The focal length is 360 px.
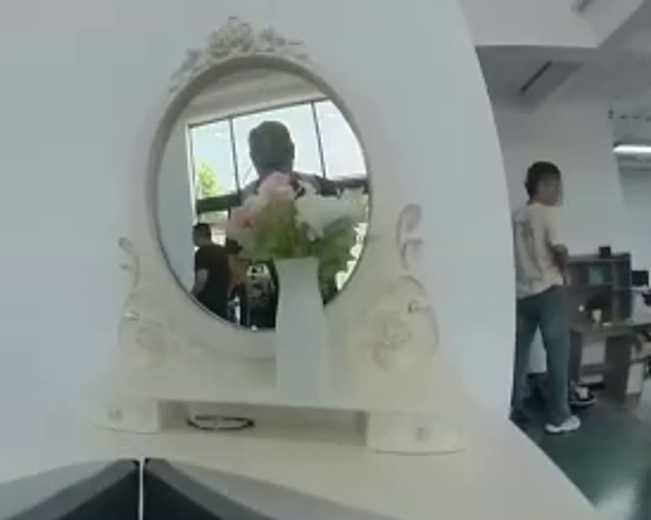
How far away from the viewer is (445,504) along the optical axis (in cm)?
44.6

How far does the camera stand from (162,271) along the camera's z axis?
69.1 centimetres

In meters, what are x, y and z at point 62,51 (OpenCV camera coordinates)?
(-0.618, -0.590, 0.703)

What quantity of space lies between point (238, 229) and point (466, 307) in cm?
44.3

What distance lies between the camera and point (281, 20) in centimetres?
71.1

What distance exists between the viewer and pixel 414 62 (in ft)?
2.400

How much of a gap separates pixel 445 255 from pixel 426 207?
9.1cm

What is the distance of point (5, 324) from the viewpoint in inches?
26.88

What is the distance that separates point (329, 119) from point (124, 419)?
2.333 feet

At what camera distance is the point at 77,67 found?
0.701 m

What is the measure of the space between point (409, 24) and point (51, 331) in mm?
1077

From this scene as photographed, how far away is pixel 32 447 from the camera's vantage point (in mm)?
668

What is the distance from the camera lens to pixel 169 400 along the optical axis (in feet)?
1.888

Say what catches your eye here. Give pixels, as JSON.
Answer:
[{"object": "round mirror", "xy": [260, 210]}]

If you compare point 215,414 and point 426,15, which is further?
point 426,15

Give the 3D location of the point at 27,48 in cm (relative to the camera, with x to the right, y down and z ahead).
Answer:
(-76.2, -65.5, 70.4)
